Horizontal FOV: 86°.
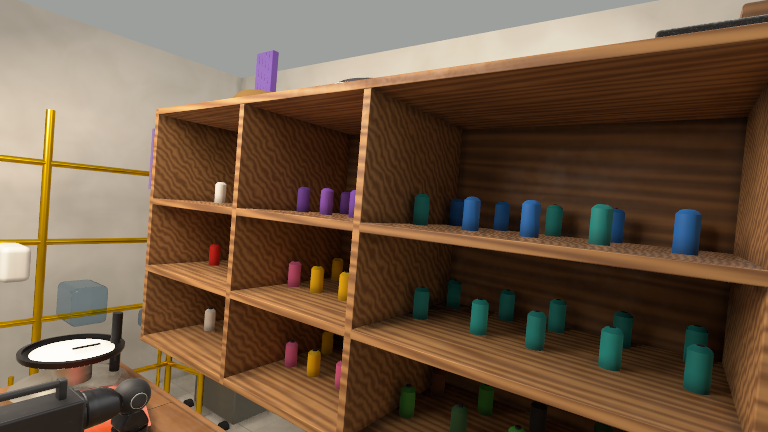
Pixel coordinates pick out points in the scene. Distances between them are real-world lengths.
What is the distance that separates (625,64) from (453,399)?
1.305 metres

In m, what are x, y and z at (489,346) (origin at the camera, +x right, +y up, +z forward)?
(0.311, -0.384, 1.223)

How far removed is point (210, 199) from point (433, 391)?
153.2 cm

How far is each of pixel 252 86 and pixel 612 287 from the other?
3218 mm

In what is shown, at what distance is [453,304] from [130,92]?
2779mm

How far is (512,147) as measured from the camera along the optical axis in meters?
1.648

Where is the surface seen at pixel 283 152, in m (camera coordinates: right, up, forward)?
(-0.436, 0.275, 1.801)

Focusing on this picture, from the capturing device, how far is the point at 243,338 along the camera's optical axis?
1.712 metres

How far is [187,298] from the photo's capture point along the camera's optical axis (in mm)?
2222

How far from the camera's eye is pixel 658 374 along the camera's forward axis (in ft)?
3.630

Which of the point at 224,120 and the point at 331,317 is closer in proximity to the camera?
the point at 331,317

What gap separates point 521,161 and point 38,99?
2.888 metres

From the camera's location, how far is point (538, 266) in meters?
1.576

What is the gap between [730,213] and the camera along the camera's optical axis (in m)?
1.253

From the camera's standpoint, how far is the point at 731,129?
125.7 centimetres

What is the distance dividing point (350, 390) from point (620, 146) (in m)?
1.214

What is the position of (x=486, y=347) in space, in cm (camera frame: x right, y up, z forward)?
(29.9, -38.4, 121.1)

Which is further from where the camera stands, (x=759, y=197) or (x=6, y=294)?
(x=6, y=294)

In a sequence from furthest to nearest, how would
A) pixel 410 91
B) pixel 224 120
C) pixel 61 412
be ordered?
pixel 224 120
pixel 410 91
pixel 61 412

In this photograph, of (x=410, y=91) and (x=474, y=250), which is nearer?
(x=410, y=91)

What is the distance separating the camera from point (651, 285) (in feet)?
4.475

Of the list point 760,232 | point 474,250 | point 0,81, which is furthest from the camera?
point 0,81

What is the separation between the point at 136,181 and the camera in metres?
3.070
